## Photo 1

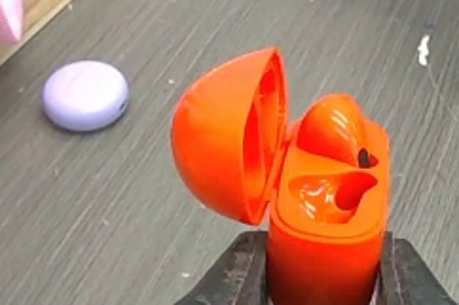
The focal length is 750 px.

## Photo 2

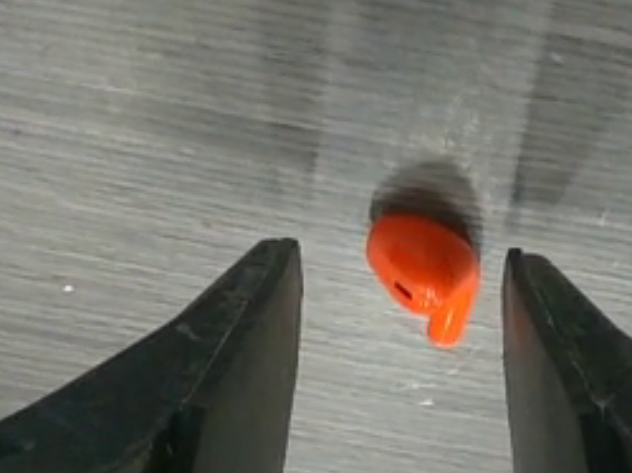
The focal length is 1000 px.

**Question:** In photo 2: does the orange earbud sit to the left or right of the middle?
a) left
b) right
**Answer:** b

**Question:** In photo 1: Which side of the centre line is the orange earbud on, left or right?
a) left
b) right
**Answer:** b

